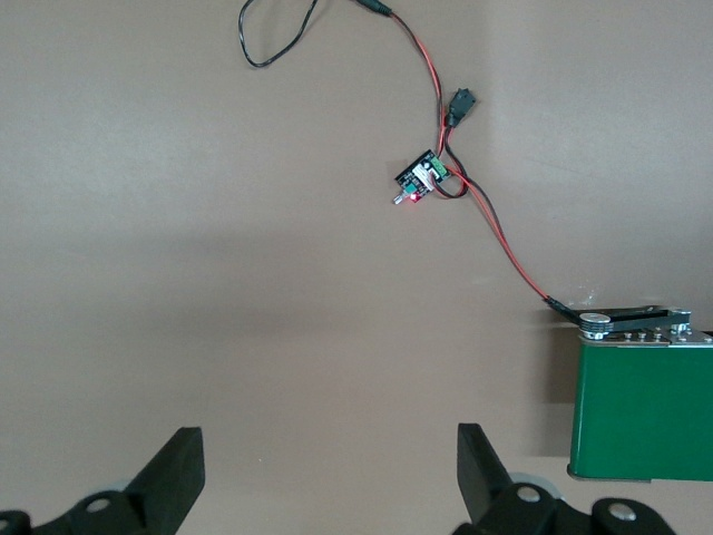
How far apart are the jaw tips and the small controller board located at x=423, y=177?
0.349 m.

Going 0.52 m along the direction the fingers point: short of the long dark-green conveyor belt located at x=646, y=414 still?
No.

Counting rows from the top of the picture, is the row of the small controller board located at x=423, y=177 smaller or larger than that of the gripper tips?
Smaller.

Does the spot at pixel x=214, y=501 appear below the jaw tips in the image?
Yes.

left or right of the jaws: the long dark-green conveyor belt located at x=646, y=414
Right.

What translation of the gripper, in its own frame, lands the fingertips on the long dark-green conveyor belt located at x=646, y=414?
0.307 m to the right, then 0.109 m down, then 0.271 m forward.

